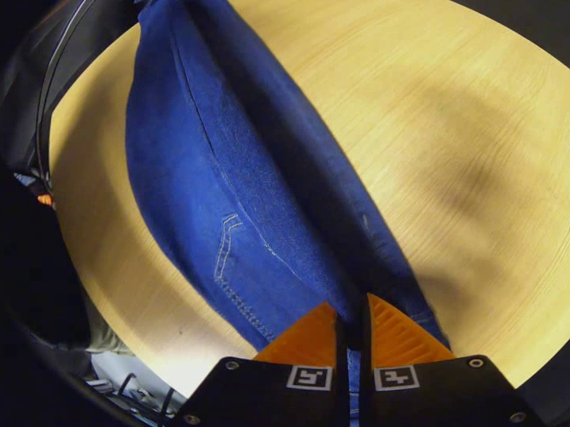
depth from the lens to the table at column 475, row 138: about 14.1 centimeters
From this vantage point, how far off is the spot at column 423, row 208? about 15.4 centimeters
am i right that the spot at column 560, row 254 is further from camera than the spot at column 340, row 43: nope
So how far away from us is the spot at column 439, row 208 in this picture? about 15.0 centimeters
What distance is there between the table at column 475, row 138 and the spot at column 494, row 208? about 6.2 centimeters
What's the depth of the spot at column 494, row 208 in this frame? about 13.4 centimeters
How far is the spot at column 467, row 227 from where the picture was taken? about 14.2 centimeters
